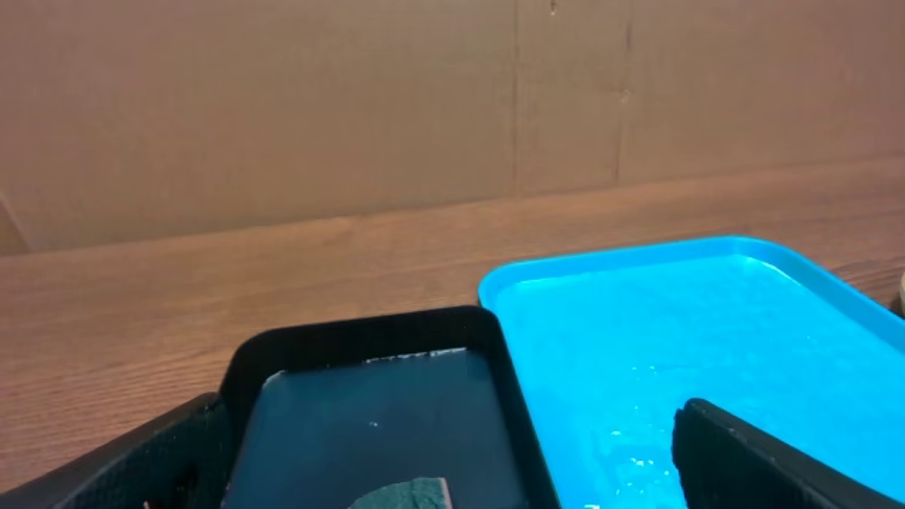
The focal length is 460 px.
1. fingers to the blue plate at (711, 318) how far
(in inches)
The gap from the gripper tips to the blue plate is around 13.8 inches.
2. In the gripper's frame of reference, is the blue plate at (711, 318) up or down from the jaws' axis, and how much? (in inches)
The up/down move of the end effector in its own frame that lines it up with the blue plate at (711, 318) is 5.5 inches down.
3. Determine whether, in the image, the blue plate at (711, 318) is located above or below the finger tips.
In the image, the blue plate at (711, 318) is above the finger tips.
